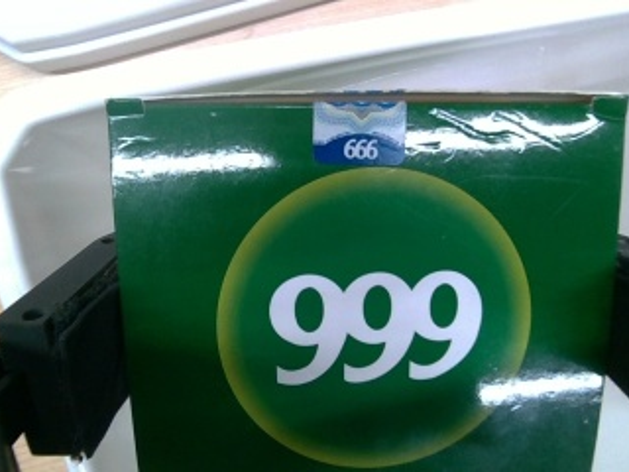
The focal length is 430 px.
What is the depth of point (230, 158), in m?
0.067
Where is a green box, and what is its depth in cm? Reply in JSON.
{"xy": [368, 233], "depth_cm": 7.0}
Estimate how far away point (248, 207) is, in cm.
6.9
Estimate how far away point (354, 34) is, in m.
0.099
